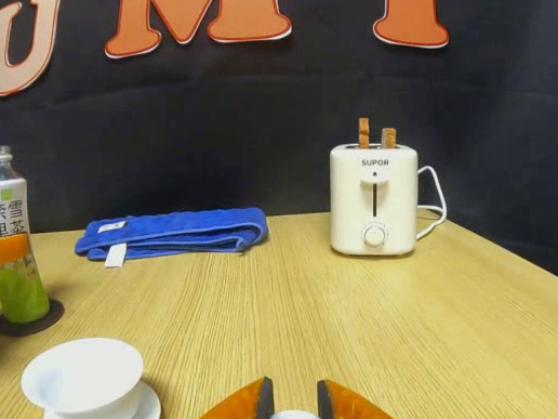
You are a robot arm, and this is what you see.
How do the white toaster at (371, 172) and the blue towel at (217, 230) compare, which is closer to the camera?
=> white toaster
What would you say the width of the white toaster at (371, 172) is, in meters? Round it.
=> 0.12
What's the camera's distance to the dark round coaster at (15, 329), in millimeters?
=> 285
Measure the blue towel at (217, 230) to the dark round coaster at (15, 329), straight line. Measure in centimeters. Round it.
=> 36
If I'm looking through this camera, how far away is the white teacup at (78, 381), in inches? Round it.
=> 6
